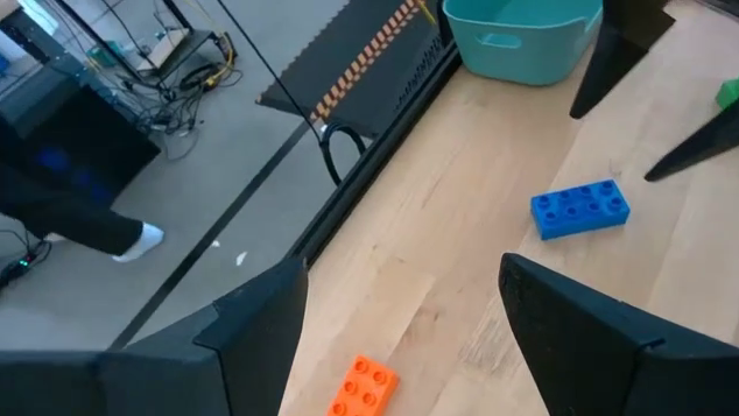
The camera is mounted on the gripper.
How far away does pixel column 522, row 206 sit from the point where this was shot?
(A) 0.32 m
(B) 0.63 m
Answer: (A)
Which object lies further away from the lens, pixel column 719, row 97 or pixel column 201, row 247?
(A) pixel column 719, row 97
(B) pixel column 201, row 247
Answer: (B)
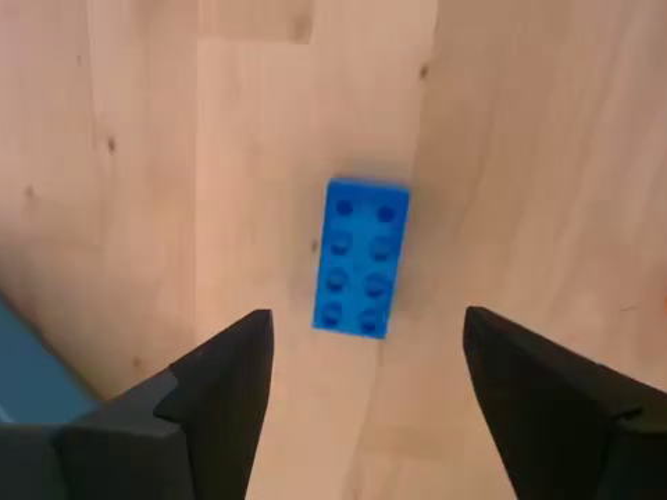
How far away does pixel column 569, row 24 sit from the point where this was shot?
(A) 0.16 m
(B) 0.66 m
(C) 1.36 m
(D) 0.33 m
Answer: (A)
Which object lies further away from the lens, pixel column 106, row 356 or pixel column 330, row 42?
(A) pixel column 106, row 356
(B) pixel column 330, row 42
Answer: (A)
